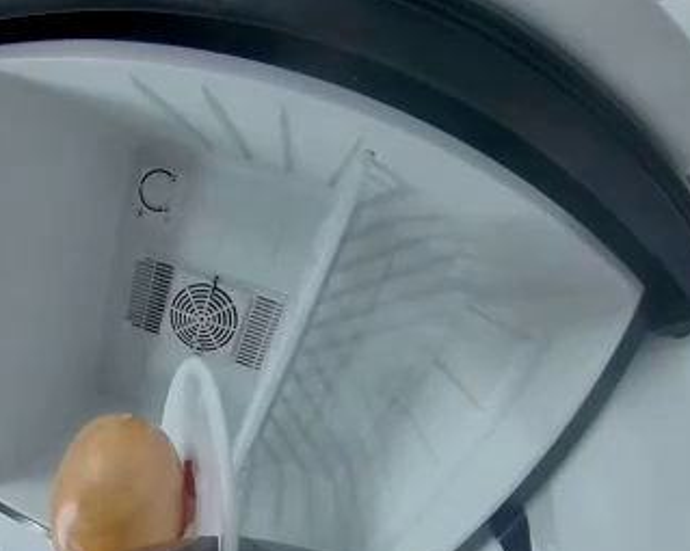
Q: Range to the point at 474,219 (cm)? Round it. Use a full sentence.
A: From the viewpoint of this photo, the point at 474,219 is 23 cm away.
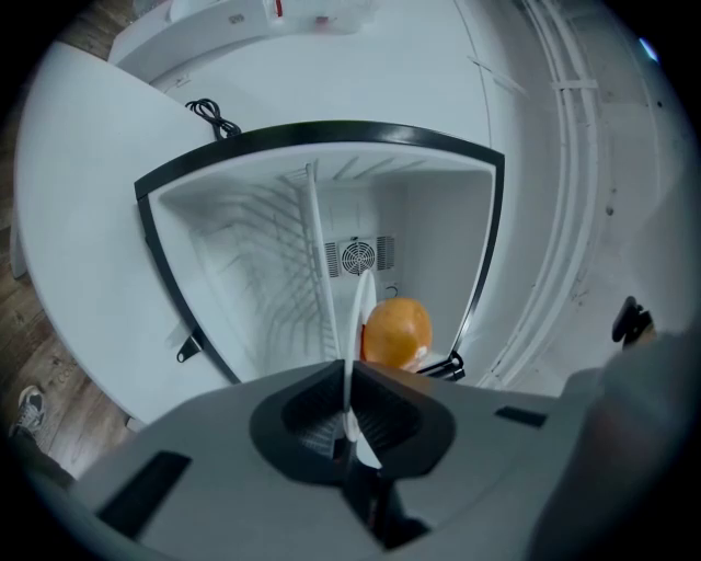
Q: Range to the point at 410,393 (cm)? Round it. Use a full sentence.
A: From the viewpoint of this photo, the point at 410,393 is 6 cm away.
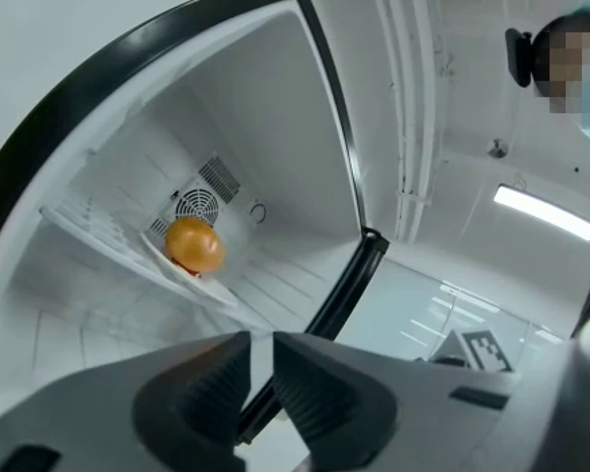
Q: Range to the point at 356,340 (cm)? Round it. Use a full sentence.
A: From the viewpoint of this photo, the point at 356,340 is 288 cm away.
